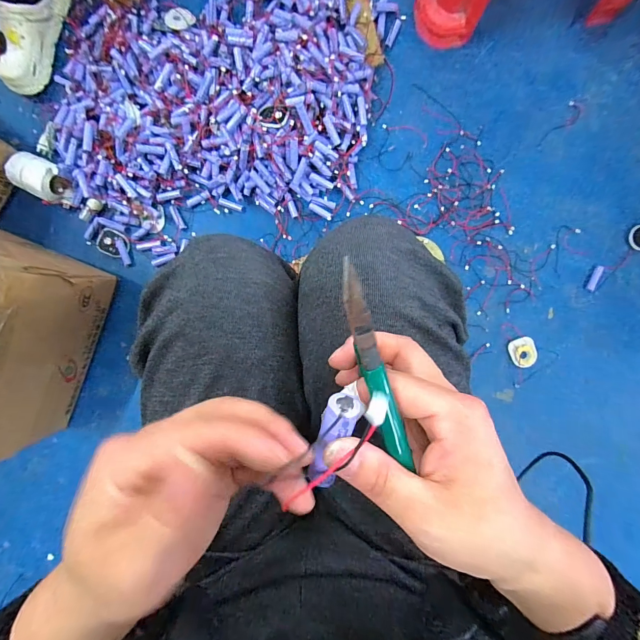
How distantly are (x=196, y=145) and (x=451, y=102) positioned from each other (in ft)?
1.66

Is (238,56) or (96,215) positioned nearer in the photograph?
(238,56)

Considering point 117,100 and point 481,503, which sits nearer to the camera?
point 481,503

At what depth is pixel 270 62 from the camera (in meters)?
0.62

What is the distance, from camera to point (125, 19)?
0.67 m

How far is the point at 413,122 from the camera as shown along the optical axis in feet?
2.25

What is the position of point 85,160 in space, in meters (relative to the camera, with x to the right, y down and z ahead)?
(-0.451, -0.307, 0.661)

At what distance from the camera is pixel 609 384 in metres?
0.69

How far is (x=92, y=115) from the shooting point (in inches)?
25.73

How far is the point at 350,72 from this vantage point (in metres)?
0.64

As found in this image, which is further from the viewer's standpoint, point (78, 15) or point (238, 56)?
point (78, 15)

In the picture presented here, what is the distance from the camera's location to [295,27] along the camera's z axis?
24.56 inches

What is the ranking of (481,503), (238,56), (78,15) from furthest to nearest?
(78,15) > (238,56) > (481,503)

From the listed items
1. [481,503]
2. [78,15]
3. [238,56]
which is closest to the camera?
[481,503]

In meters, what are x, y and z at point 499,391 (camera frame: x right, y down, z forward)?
(0.360, 0.144, 0.690)

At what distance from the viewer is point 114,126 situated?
2.116ft

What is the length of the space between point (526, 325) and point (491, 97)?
457 millimetres

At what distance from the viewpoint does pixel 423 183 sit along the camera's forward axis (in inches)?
26.93

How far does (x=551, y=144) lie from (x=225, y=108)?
62.6cm

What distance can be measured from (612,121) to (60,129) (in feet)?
3.52

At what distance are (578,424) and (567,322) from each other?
208mm

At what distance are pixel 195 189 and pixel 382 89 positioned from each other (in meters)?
0.42

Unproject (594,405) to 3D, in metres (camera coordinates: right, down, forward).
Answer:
(0.552, 0.171, 0.691)
